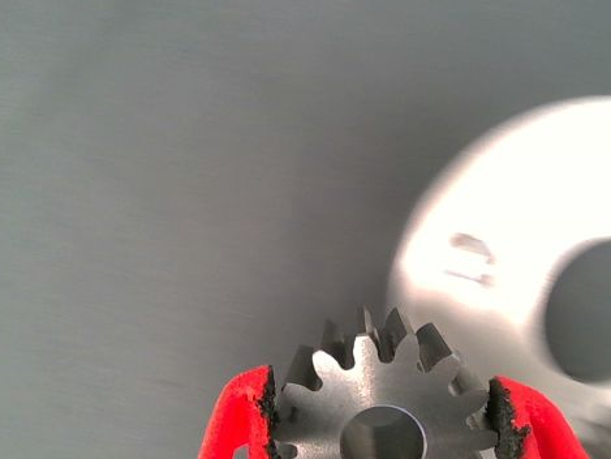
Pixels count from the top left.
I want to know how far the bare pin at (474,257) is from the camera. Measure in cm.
Maybe 15.6 cm.
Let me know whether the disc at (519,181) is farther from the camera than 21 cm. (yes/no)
No.
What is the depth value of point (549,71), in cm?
The depth is 15.9 cm.
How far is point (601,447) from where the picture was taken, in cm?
I'd estimate 16.0 cm.
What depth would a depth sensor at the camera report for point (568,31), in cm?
Point (568,31) sits about 15.8 cm away.
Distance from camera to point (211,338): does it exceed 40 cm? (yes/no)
No.
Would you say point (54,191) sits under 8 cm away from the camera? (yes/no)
No.
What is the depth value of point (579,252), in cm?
Depth: 16.1 cm.
